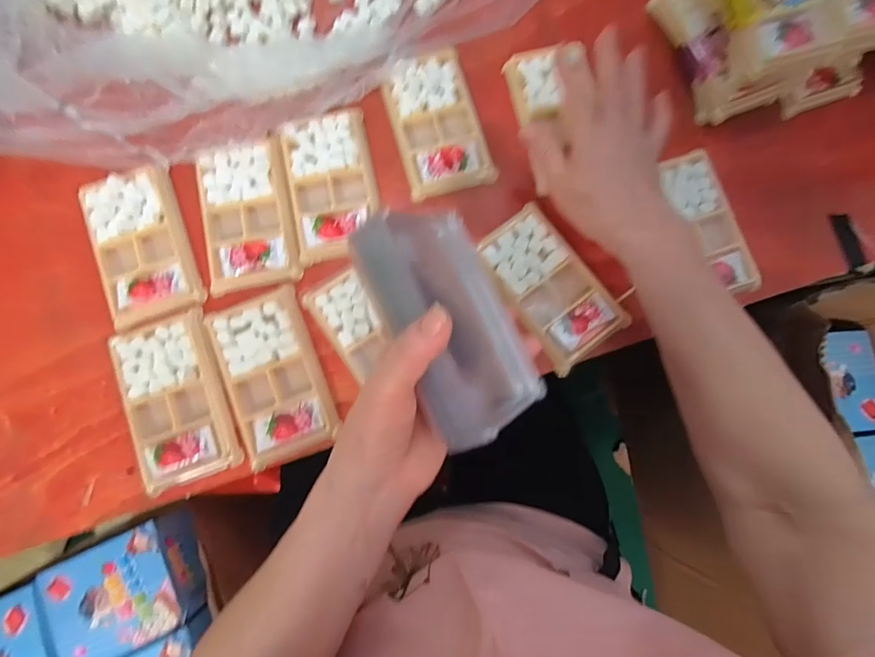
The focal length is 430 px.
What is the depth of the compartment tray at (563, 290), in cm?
38.2
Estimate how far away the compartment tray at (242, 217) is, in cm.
39.1
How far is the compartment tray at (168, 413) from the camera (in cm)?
36.1
